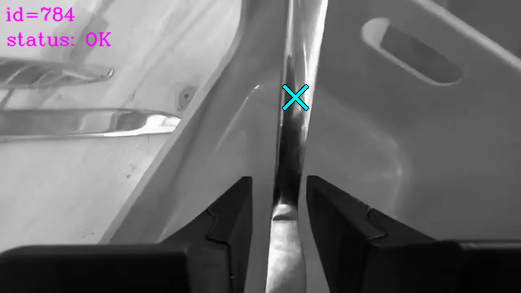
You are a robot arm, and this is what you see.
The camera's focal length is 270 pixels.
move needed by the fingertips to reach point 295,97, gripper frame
Right: 0.2 cm; up: 3.8 cm; forward: 0.1 cm

